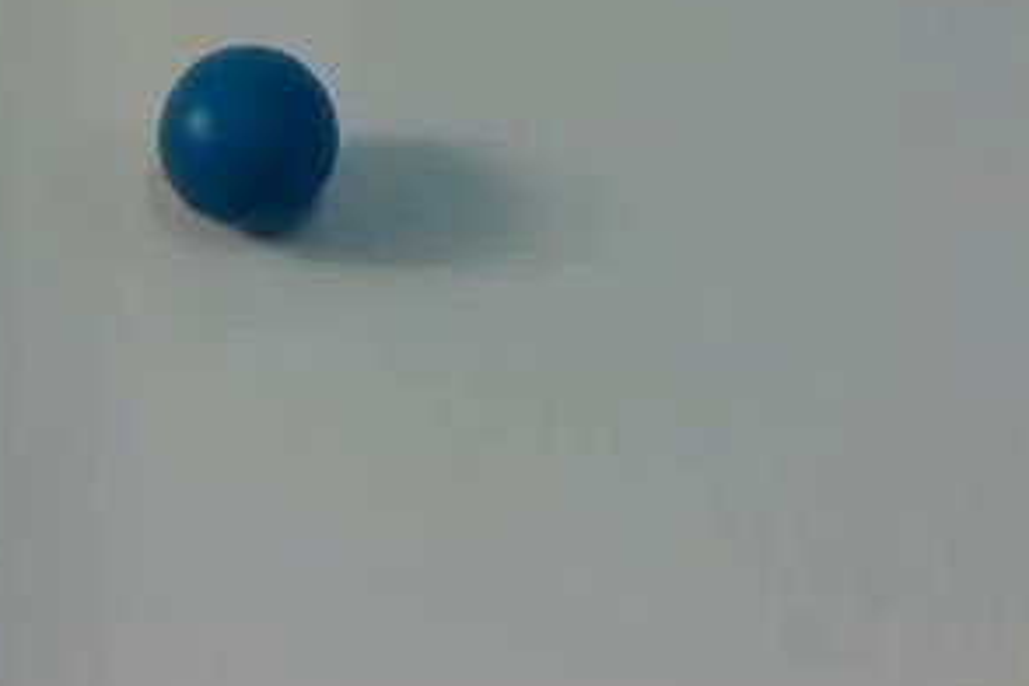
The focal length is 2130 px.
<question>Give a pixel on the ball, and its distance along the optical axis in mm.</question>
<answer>(246, 134), 467 mm</answer>
